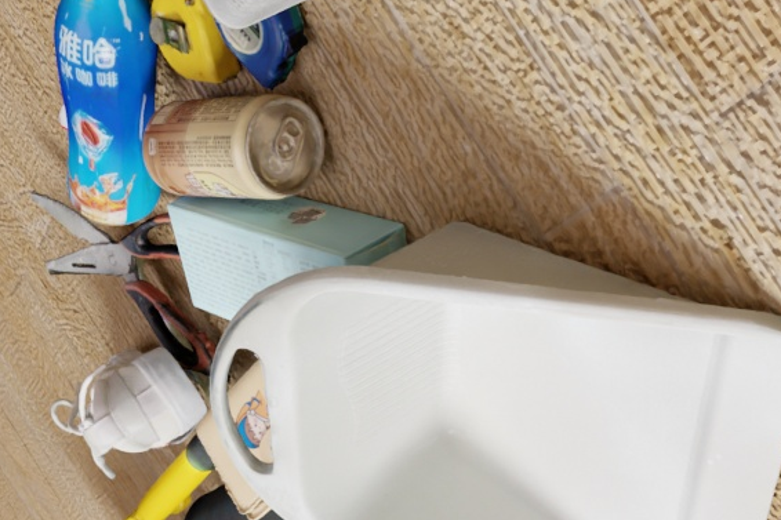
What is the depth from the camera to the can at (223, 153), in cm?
74.7
